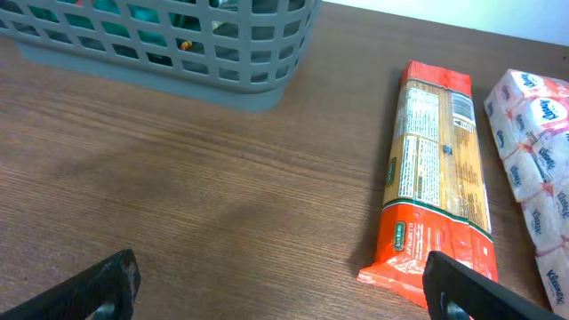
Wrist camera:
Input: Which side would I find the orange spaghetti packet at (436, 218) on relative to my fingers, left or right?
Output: Going by the photo, right.
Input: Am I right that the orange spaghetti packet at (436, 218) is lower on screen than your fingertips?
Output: No.
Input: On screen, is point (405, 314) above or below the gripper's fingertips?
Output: Point (405, 314) appears below the gripper's fingertips in the frame.
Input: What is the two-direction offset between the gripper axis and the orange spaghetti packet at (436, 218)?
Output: You'd move 4.5 in right and 2.3 in down.
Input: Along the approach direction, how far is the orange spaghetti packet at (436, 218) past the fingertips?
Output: Looks like 4.2 in.
